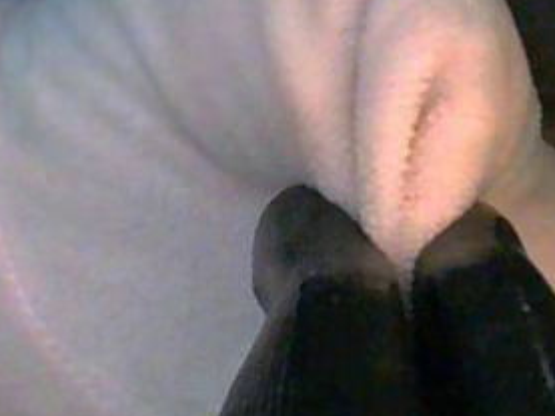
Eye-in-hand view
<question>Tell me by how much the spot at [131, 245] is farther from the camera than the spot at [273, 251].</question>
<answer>about 4.5 cm</answer>
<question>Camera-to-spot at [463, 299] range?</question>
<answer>about 7.1 cm</answer>
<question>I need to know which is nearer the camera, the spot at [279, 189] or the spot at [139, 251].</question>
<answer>the spot at [279, 189]</answer>
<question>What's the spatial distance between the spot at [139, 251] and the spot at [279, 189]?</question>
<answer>about 3.3 cm</answer>
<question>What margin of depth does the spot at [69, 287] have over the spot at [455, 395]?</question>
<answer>about 6.5 cm</answer>
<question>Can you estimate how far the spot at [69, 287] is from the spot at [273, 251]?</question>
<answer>about 6.0 cm</answer>
